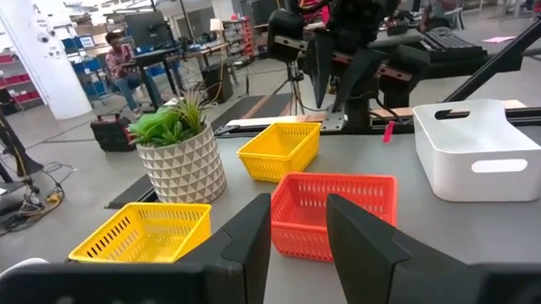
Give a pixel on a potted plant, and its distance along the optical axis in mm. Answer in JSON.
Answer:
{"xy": [178, 154], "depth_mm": 446}

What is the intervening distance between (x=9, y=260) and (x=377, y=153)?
7.878 ft

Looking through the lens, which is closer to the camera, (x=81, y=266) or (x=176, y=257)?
(x=81, y=266)

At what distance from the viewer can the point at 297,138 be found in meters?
0.594

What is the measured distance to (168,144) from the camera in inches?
18.09

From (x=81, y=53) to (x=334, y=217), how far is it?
17.734 feet

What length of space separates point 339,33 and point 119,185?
2.618m

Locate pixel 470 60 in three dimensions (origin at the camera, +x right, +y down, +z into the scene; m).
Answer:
(0.584, -0.269, 0.806)

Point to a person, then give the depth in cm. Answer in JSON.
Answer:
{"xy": [120, 67], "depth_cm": 352.7}

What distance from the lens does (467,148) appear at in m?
0.485

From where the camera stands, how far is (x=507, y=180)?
0.344 meters

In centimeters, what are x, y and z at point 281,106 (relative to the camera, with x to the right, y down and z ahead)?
(12.8, -53.7, 332.8)

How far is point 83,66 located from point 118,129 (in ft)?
6.945

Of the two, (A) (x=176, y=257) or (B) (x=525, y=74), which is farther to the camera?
(B) (x=525, y=74)

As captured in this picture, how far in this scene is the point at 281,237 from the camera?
0.328m

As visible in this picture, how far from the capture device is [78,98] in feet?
14.652

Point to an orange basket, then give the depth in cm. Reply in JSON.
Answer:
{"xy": [308, 242], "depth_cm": 31.5}

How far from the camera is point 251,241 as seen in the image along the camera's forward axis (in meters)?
0.067

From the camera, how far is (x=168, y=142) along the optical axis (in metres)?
0.459

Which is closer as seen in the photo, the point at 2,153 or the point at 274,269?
the point at 274,269

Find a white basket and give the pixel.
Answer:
(476, 148)
